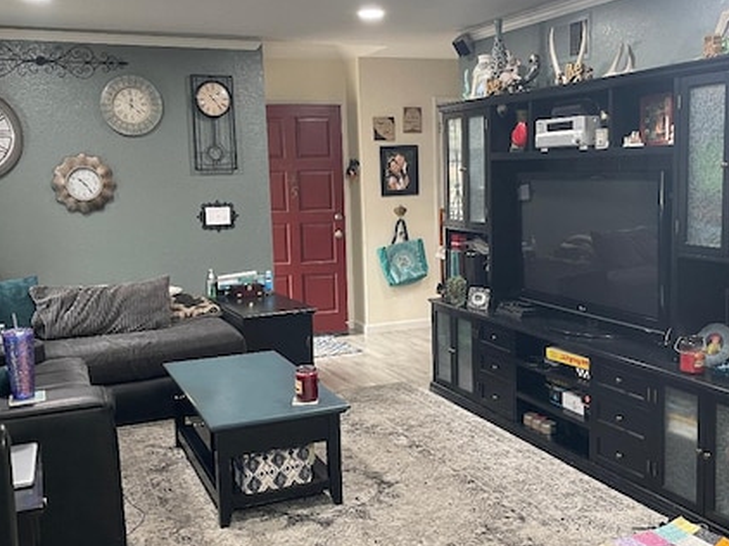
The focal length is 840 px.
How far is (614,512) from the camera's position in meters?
3.56

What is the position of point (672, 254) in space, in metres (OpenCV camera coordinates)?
(1.33, -0.08, 3.55)

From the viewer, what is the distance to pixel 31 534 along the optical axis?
2349 mm

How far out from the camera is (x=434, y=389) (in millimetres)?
5582

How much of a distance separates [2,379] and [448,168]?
3.05m

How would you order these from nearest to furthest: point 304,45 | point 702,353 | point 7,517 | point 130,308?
point 7,517, point 702,353, point 130,308, point 304,45

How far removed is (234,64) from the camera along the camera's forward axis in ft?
20.5

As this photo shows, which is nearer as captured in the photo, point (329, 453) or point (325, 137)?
point (329, 453)

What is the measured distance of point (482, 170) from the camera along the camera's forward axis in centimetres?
504

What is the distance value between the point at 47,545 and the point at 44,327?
2586mm

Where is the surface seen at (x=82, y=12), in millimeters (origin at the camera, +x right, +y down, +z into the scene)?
(-1669, -1542, 5056)

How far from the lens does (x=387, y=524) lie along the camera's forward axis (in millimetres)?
3537

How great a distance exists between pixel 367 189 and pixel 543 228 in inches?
119

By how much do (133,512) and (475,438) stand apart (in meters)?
1.86

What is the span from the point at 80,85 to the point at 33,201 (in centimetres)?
86

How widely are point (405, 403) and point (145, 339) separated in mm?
1660

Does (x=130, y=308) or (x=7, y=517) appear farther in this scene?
(x=130, y=308)

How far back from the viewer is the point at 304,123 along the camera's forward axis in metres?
7.48

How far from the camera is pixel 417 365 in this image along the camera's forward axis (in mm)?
6418

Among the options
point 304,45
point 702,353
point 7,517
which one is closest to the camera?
point 7,517

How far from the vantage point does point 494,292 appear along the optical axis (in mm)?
4987

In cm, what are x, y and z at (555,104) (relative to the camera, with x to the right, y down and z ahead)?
(105, -92, 454)

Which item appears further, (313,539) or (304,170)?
(304,170)
